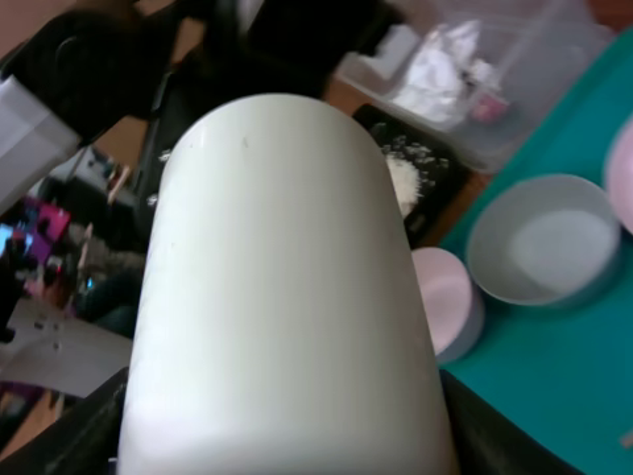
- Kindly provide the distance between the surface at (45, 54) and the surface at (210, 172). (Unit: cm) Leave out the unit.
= 17.1
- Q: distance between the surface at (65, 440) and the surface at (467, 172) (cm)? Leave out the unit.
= 52.0
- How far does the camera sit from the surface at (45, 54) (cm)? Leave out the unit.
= 20.0
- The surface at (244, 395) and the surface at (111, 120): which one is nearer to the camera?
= surface at (244, 395)
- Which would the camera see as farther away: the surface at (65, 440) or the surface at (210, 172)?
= surface at (210, 172)
